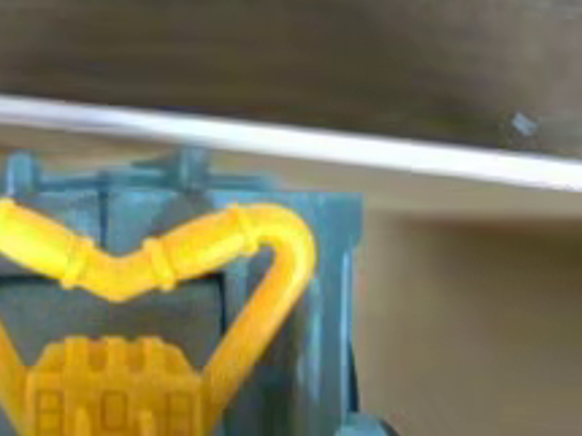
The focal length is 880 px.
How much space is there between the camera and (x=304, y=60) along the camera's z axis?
24.4 cm

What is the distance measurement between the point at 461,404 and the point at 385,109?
7.8 centimetres

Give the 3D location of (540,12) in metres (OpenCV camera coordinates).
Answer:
(0.064, -0.055, 0.256)

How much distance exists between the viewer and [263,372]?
79mm

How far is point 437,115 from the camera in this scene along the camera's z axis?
0.815ft

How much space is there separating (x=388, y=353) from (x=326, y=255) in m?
0.165

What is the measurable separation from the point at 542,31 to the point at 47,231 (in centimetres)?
21.1

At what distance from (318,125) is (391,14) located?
37 mm

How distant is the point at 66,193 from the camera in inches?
2.98

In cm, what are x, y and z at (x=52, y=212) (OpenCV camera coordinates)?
(-2.1, 0.0, 7.5)

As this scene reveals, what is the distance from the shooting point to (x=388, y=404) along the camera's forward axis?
0.795 ft

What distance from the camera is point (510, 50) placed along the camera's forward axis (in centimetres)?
25.3

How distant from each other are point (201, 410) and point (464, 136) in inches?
7.54

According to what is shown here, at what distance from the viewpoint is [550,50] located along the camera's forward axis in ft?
0.837

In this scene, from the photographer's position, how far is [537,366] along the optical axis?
24.8 centimetres

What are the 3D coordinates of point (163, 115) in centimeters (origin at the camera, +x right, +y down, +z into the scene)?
(-3.4, -2.8, 23.7)

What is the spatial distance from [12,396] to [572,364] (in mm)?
204

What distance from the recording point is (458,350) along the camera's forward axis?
0.245 meters
